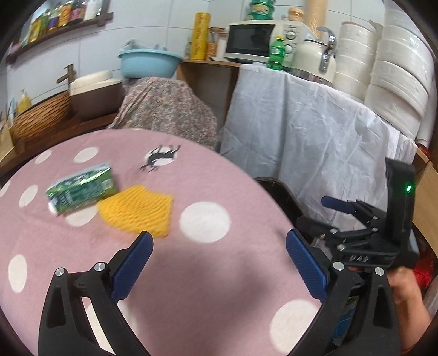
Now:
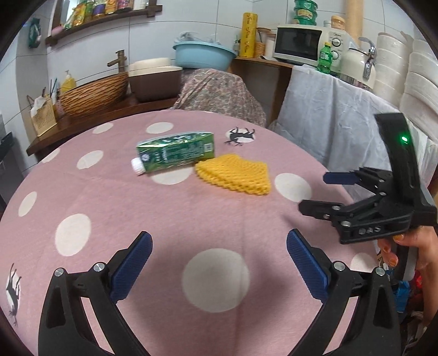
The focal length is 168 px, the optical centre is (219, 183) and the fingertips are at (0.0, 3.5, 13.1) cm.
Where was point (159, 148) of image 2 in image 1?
[63, 191]
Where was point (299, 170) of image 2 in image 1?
[219, 196]
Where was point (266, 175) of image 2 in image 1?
[166, 212]
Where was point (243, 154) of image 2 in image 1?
[153, 183]
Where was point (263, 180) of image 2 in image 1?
[159, 220]
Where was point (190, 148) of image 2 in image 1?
[90, 188]
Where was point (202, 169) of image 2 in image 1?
[101, 210]
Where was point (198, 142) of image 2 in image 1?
[96, 181]
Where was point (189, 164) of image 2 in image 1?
[95, 202]
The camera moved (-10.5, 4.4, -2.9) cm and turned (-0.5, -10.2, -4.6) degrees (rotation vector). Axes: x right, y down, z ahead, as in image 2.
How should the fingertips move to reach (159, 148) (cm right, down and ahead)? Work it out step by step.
Match in image 1: (63, 191)
Lens distortion: too large to triangulate
Estimated depth ≈ 22.9 cm
Right of the camera ≈ -8.7 cm
Down from the camera ≈ -5.1 cm
Offset = (right, down, depth) − fingertips = (-8.7, -5.1, 22.9) − (0.0, 3.5, 13.1) = (-8.7, -8.6, 9.8) cm
Between the fingers? no
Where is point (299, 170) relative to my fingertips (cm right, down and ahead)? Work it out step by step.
Match in image 1: (219, 196)
Lens distortion: too large to triangulate
Estimated depth ≈ 29.5 cm
Right of the camera ≈ 15.1 cm
Down from the camera ≈ -2.6 cm
Offset = (right, down, depth) − fingertips = (15.1, -2.6, 29.5) − (0.0, 3.5, 13.1) = (15.1, -6.1, 16.4) cm
Between the fingers? no
